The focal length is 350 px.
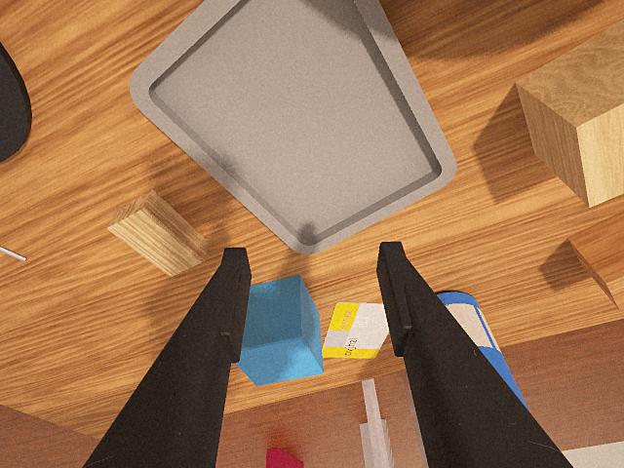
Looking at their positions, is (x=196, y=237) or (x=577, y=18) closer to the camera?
(x=577, y=18)

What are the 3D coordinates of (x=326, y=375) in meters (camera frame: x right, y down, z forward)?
(0.015, 0.146, 0.357)

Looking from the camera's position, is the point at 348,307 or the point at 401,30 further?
the point at 348,307

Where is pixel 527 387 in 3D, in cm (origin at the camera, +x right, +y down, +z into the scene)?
(145.2, 103.3, 233.6)

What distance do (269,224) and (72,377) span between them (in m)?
0.28

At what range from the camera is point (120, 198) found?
19.6cm

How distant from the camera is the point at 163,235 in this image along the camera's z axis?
0.633ft

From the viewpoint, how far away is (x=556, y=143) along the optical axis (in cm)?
15.3

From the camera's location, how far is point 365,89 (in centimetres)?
15.8

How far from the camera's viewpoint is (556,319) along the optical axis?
0.30 meters

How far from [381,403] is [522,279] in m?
2.44

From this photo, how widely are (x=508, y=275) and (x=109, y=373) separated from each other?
363mm

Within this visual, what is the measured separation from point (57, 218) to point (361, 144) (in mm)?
180

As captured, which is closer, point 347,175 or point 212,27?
point 212,27

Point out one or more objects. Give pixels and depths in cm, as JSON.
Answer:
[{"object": "tray", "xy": [298, 113], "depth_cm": 16.4}, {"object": "card", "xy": [356, 331], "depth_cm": 30.0}, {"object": "block", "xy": [159, 234], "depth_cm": 19.2}]

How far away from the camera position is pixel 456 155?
18.7 cm

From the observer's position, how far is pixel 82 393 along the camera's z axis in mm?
358

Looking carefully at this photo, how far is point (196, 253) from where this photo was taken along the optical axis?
0.20m
